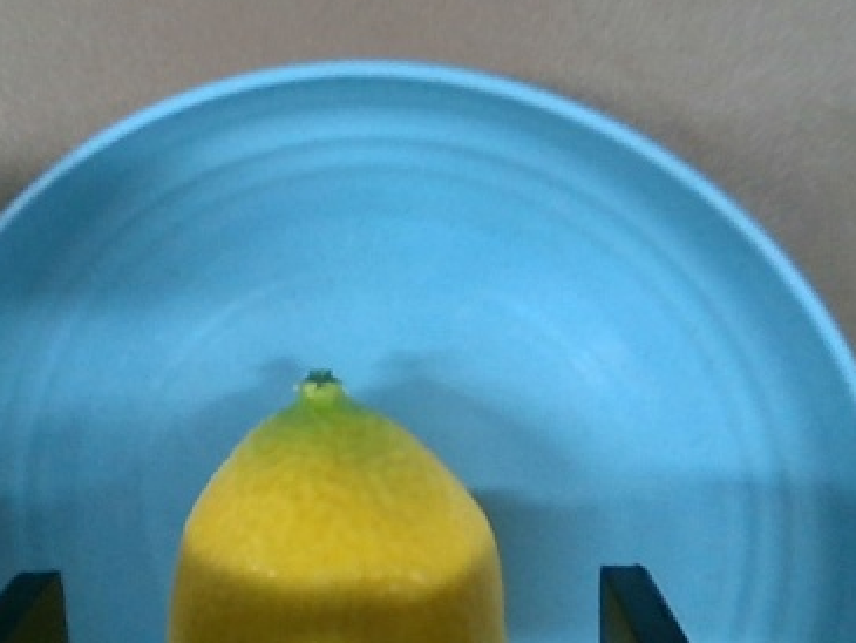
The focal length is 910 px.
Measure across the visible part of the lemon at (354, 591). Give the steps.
Real size ≈ 5.5 cm
Edges: (174, 591), (500, 591)
Apparent size = 500 − 174 = 326 px
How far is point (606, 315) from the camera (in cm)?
17.6
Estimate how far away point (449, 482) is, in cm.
16.1
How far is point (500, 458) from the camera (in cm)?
18.4
